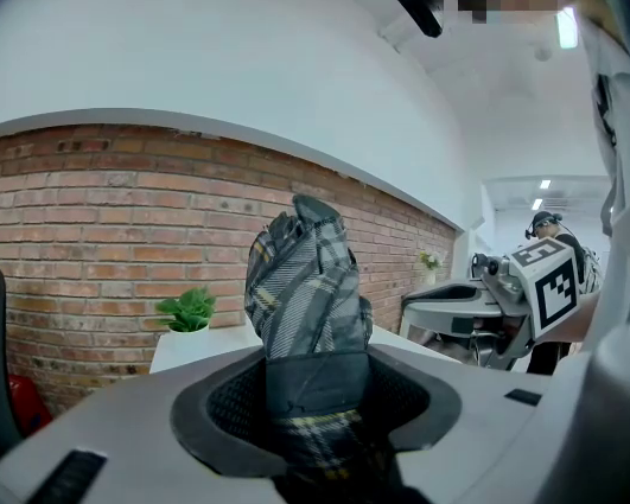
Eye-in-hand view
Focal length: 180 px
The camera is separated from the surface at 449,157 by 1.5 m.
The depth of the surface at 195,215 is 0.6 m.
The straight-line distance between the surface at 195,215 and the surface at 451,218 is 2.1 m.
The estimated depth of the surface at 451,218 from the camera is 1.5 m.
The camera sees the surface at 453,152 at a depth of 1.6 m.
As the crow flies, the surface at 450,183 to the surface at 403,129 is 0.9 m.
